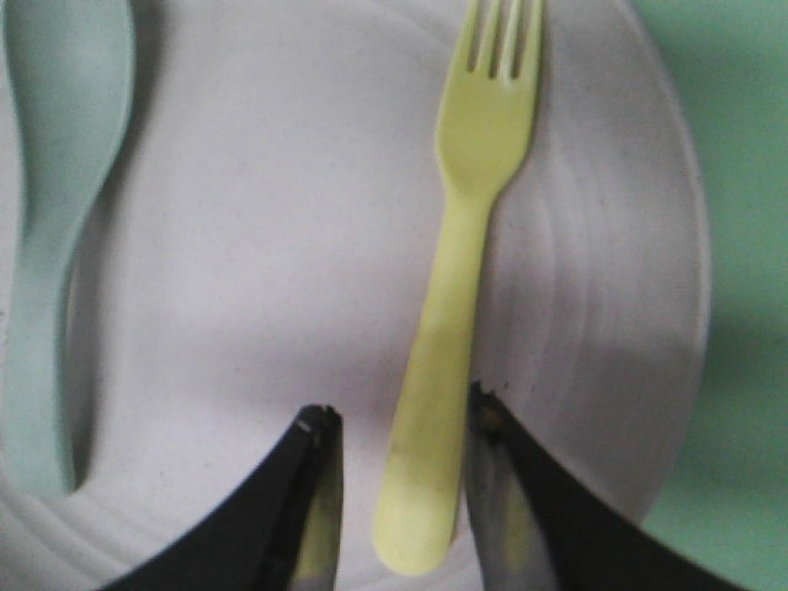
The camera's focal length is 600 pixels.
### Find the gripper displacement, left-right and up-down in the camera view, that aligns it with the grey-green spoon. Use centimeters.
Needs 9.3 centimetres left and 7.2 centimetres up to point at the grey-green spoon.

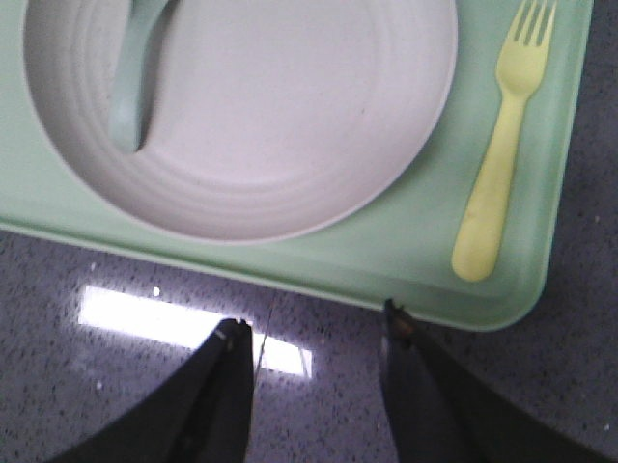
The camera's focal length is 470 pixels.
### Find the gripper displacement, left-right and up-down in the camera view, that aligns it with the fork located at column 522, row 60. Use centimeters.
Needs 11.5 centimetres right and 6.1 centimetres up to point at the fork located at column 522, row 60.

